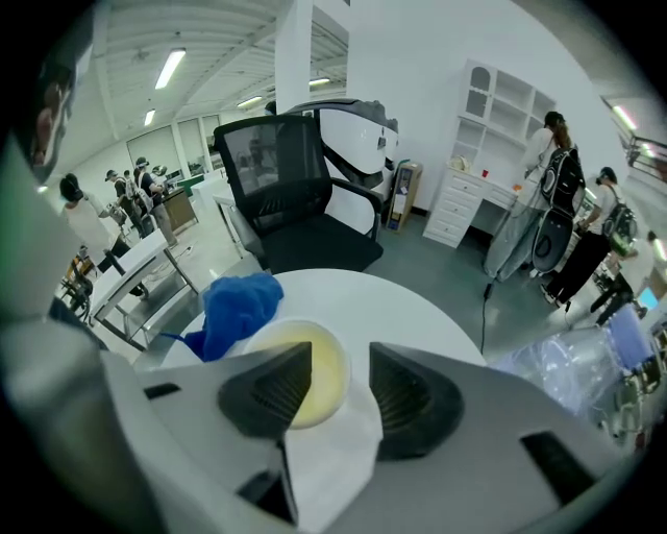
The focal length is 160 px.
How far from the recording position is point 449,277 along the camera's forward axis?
1.175m

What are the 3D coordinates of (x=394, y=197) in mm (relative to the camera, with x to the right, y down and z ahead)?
(510, -640, 1371)

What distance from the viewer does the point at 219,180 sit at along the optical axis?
2.507m

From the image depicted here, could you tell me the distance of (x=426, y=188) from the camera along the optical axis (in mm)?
1673

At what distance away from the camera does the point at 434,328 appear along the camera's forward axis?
0.676 feet

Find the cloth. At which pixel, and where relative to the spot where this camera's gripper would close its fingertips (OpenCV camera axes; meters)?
[235,308], offset (-0.138, 0.006, 0.083)

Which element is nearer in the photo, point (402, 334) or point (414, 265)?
point (402, 334)

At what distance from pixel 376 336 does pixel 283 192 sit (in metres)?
0.705

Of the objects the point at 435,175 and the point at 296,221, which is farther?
the point at 435,175

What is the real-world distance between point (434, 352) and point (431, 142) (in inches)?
80.44

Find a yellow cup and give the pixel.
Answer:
(317, 366)

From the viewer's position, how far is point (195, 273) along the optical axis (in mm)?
1352

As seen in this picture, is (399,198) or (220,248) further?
(220,248)

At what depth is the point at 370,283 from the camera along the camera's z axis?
269 mm

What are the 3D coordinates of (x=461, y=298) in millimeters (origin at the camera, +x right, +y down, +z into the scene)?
(942, 259, 1037)

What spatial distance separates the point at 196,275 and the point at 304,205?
1517 mm

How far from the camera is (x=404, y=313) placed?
0.226m

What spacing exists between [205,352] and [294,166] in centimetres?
76.7

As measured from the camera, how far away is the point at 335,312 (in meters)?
0.227
